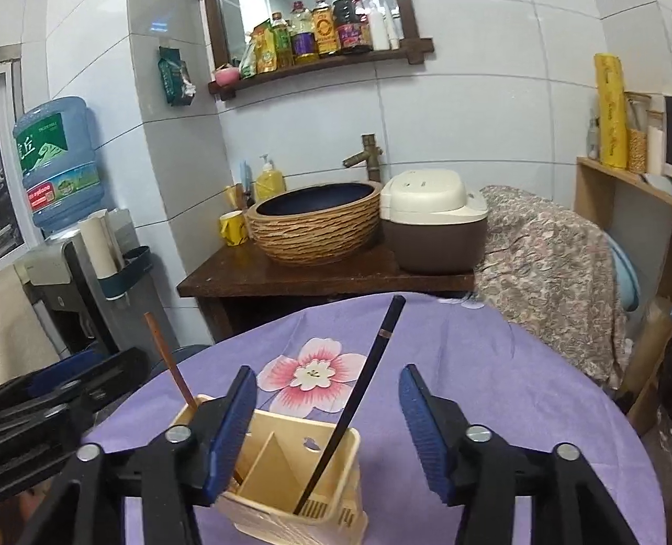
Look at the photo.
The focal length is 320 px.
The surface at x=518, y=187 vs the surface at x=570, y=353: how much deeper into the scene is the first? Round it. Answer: 0.33 m
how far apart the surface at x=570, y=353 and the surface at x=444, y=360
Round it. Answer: 0.50 m
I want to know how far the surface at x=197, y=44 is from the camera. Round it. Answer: 0.89 m
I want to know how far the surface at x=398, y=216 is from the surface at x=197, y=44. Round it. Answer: 1.00 m
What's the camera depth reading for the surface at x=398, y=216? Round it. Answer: 0.63 m
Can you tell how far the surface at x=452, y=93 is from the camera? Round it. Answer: 0.88 m
